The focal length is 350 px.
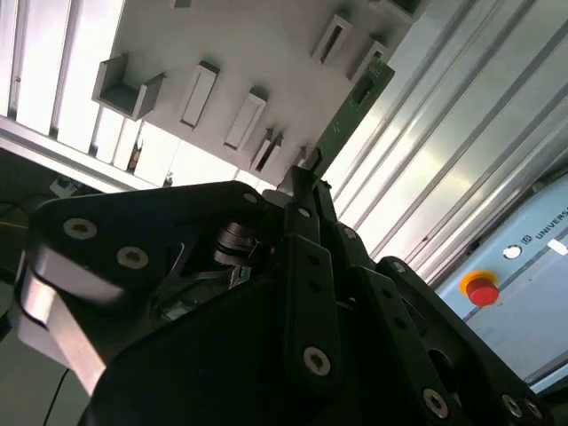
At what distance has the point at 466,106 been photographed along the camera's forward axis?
0.312 metres

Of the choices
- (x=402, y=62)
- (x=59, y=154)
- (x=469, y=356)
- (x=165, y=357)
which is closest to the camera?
(x=165, y=357)

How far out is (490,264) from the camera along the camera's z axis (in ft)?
1.182

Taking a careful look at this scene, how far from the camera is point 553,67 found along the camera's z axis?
0.292 meters

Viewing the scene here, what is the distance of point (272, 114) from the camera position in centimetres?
31.5

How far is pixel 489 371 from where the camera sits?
0.292ft

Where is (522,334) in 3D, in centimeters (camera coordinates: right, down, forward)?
(28.7, 14.8, 41.6)

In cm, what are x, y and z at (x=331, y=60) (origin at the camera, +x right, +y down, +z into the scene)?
(4.0, -12.4, 29.0)

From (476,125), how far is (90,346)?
0.348 m

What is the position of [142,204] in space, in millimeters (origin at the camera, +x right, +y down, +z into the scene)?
(-36, -1, 90)

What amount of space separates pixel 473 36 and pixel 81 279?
32.8 centimetres

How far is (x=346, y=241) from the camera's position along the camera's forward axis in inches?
4.93

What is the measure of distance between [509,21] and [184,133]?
0.947 ft

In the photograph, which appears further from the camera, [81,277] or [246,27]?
[246,27]

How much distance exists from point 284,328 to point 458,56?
1.003ft

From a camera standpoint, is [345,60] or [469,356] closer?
[469,356]

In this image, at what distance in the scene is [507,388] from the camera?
0.087 m

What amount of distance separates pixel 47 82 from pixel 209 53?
0.157 m

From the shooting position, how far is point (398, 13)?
23.9cm

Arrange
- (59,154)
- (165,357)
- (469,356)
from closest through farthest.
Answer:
(165,357)
(469,356)
(59,154)

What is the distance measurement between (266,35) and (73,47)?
17.0cm

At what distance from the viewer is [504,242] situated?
1.136 ft

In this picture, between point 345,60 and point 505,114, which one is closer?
point 345,60
